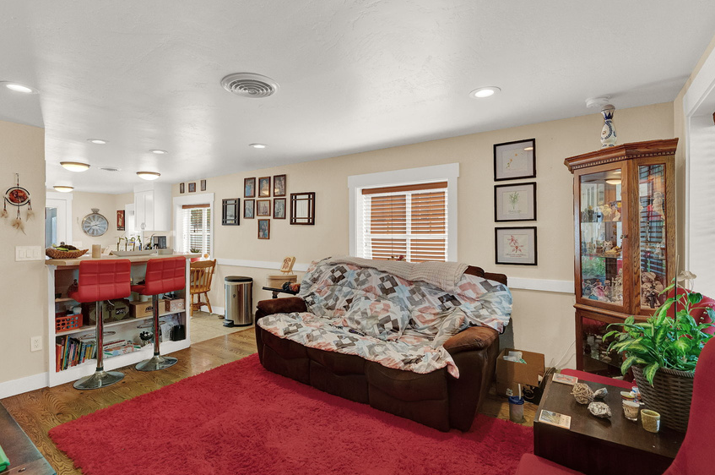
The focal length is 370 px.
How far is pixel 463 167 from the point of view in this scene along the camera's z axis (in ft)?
12.0

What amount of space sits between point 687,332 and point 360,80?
203 cm

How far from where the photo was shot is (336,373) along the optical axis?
287 centimetres

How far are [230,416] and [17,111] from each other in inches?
111

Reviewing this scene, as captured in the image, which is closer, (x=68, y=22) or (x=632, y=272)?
(x=68, y=22)

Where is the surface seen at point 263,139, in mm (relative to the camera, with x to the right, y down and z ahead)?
(-969, -998, 3722)

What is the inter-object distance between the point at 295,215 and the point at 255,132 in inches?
66.9

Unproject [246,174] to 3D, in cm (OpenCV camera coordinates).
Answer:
(-170, -96, 554)

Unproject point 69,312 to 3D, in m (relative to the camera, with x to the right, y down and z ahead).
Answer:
(-2.74, 0.71, 3.33)

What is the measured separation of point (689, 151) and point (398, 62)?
1.82 m

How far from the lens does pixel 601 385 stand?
1.76 m

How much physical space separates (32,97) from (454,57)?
281 centimetres

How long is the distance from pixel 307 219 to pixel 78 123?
8.59 ft

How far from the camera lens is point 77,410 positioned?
2667 millimetres

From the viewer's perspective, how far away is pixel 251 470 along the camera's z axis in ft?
6.59

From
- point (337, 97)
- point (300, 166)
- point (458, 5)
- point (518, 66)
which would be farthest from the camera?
point (300, 166)

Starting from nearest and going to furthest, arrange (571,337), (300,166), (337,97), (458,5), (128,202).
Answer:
(458,5)
(337,97)
(571,337)
(300,166)
(128,202)

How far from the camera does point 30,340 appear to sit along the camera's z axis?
303 centimetres

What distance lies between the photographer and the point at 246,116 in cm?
299

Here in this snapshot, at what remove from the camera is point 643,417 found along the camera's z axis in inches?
55.6

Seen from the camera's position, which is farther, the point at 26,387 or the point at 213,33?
the point at 26,387

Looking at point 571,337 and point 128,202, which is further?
point 128,202

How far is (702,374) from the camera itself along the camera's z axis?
1.16 m
